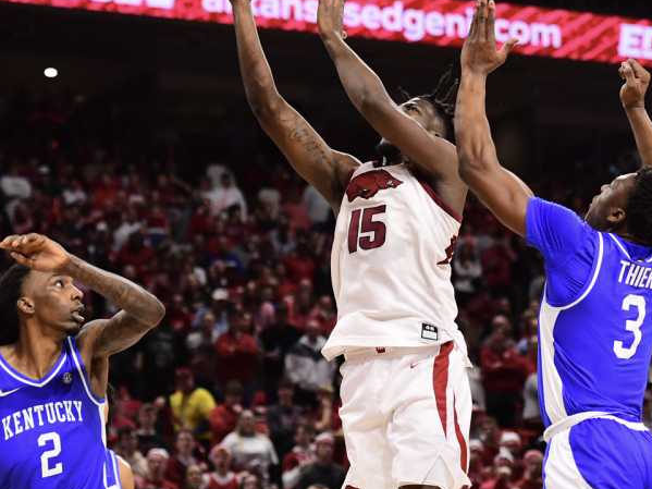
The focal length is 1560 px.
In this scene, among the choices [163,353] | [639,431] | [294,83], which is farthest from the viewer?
[294,83]

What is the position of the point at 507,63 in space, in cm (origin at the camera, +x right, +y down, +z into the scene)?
(266, -265, 2268)

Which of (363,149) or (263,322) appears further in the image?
(363,149)

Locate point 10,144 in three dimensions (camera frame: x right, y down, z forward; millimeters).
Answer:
(-4181, -1328, 20745)

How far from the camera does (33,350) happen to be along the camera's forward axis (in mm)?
5668

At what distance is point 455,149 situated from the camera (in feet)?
18.9

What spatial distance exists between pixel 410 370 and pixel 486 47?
117cm

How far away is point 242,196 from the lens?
19989 mm

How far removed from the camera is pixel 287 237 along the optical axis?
19041 mm

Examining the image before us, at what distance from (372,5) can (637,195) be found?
14687mm

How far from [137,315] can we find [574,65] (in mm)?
17090

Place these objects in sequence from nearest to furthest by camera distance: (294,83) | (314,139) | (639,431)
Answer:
(639,431), (314,139), (294,83)

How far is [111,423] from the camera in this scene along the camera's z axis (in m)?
13.5

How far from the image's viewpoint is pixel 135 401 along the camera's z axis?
574 inches

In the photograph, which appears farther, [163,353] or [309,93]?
[309,93]

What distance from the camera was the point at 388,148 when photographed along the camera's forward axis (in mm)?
5861

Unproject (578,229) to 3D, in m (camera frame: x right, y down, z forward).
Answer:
(0.84, -0.05, 5.13)

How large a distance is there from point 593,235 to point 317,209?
15073 mm

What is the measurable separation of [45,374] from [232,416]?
27.9ft

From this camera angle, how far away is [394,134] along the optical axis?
5.59m

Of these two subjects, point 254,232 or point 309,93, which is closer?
point 254,232

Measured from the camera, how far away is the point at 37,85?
23.6m

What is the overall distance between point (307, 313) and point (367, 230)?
437 inches
